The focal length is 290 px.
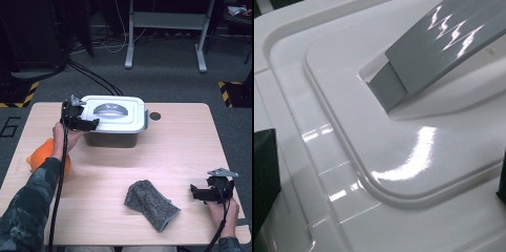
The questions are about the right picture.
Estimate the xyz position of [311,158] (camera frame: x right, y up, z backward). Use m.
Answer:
(-0.027, -0.012, -0.109)

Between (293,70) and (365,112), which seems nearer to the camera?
(365,112)

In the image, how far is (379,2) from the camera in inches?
7.41

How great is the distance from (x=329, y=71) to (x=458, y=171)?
84 millimetres

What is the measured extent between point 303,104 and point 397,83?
4.6 centimetres

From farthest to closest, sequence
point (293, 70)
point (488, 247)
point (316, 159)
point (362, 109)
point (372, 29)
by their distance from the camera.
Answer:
1. point (372, 29)
2. point (293, 70)
3. point (362, 109)
4. point (316, 159)
5. point (488, 247)

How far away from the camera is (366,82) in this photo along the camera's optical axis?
144mm

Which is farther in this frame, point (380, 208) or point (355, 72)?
point (355, 72)

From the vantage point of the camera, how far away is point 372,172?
0.10 metres

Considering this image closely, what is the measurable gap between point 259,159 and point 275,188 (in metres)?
0.01

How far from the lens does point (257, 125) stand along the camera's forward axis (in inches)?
4.58

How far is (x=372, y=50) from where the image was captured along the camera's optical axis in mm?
163

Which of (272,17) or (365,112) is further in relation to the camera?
(272,17)

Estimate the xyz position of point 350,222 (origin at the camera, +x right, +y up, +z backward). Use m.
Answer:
(-0.010, -0.032, -0.093)

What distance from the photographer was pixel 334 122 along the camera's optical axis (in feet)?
0.40

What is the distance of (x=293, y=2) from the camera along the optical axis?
157.0 centimetres

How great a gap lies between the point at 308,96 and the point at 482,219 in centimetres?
9.4

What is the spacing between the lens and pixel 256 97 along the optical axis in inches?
5.07

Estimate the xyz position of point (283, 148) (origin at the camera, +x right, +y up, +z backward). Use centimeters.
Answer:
(-3.8, -0.9, -10.9)

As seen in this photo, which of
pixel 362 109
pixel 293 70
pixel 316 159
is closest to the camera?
pixel 316 159

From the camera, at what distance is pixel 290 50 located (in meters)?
0.16

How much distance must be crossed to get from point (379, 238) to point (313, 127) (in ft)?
0.18

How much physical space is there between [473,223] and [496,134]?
4.3 cm
